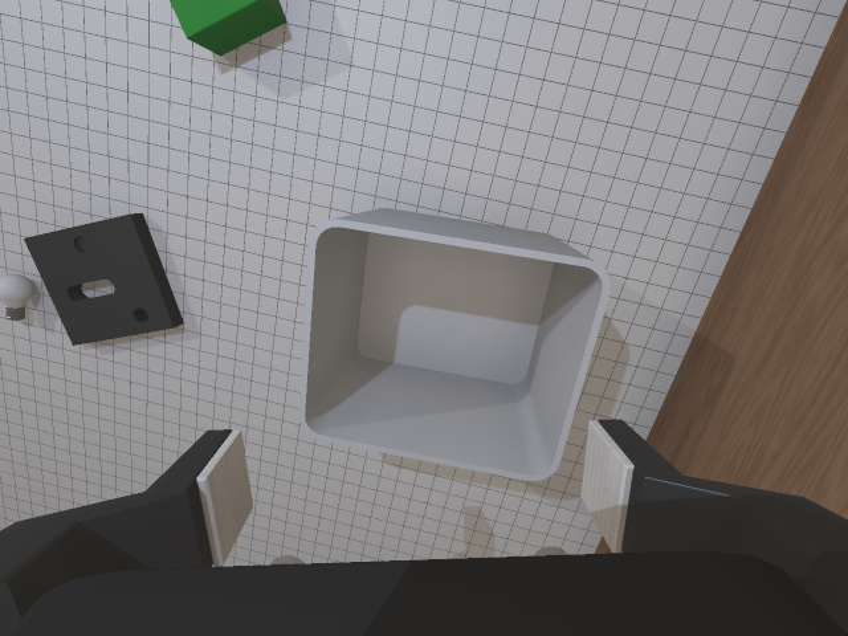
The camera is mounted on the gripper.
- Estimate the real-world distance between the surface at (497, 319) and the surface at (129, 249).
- Around 11.2 inches
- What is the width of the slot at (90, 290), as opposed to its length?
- Around 0.5 inches
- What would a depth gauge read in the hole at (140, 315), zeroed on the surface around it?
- Around 0.4 inches
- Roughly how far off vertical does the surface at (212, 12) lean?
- Around 90 degrees
